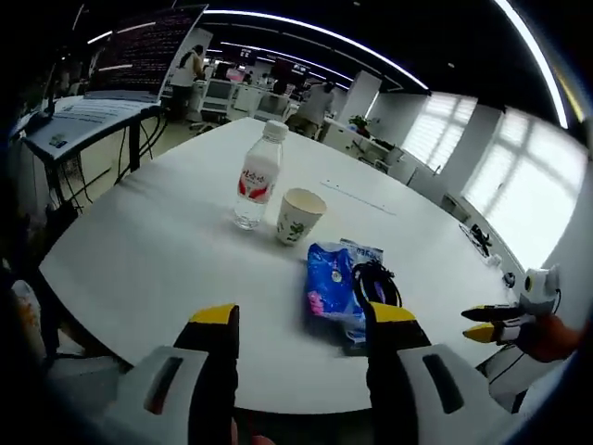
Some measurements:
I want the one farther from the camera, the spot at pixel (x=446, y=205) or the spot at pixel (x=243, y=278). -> The spot at pixel (x=446, y=205).
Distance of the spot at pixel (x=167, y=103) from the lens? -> Around 2.246 meters.
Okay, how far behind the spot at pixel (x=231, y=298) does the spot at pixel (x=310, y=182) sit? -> Around 0.358 meters.
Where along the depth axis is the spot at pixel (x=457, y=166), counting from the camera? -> Around 2.467 meters.
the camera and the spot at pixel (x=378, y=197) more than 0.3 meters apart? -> Yes.
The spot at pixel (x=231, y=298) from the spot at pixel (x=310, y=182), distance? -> Around 0.431 meters.
